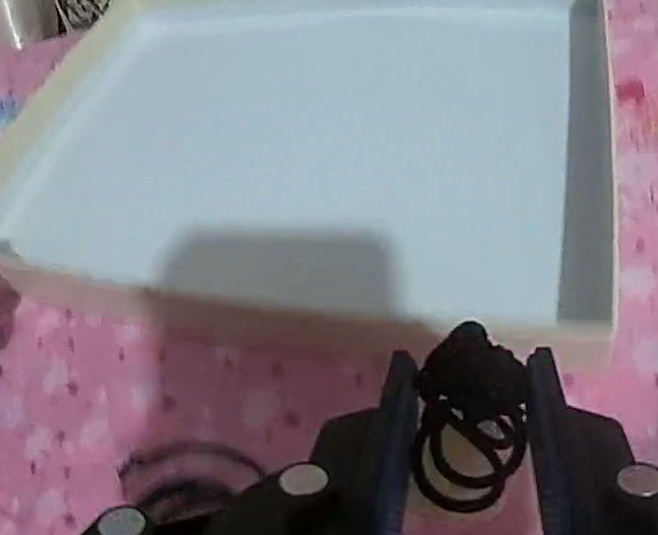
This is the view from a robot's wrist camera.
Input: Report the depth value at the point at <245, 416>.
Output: 0.220m.
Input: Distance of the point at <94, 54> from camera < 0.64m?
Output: Yep.
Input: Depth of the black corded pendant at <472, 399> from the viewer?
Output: 0.113m.
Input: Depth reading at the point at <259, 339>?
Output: 0.231m.
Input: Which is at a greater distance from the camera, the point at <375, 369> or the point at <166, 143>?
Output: The point at <166, 143>.
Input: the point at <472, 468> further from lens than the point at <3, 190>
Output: Nope.
